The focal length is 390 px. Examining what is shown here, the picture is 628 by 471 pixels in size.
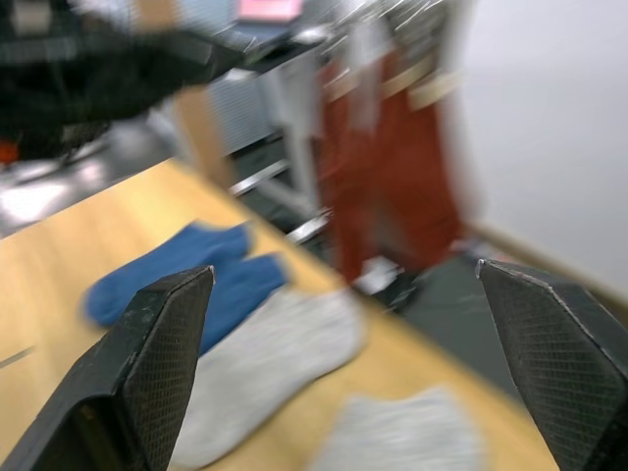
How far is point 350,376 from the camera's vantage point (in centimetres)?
31.1

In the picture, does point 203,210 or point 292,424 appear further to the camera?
point 203,210

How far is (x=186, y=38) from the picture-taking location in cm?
14.5

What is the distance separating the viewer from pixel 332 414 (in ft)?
0.941

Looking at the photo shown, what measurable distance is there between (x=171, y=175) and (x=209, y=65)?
1.719 feet

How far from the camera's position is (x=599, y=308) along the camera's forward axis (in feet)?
0.225

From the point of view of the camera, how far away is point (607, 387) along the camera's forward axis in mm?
60

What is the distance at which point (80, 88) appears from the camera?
14.4cm

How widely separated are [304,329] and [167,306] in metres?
0.288

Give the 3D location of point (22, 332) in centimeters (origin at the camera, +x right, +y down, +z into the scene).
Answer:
(-31.4, 10.7, 40.5)

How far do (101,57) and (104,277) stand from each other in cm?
35.6

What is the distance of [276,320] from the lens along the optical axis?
36.0 cm

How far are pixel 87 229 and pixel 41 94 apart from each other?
17.91 inches

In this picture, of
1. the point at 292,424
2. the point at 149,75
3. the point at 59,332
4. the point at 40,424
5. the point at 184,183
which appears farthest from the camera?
the point at 184,183

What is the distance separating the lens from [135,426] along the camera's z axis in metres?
0.061

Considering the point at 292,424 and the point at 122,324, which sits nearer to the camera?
the point at 122,324

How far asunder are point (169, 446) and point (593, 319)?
82mm

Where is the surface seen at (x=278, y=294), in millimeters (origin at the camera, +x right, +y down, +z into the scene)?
(-35, 62, 382)

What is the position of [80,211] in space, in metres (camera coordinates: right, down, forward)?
(-0.355, -0.033, 0.577)

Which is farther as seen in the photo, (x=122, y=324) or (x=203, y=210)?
(x=203, y=210)

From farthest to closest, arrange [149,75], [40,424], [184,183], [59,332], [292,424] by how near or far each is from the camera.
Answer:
[184,183] > [59,332] > [292,424] > [149,75] > [40,424]

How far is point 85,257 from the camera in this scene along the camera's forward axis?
0.488 meters
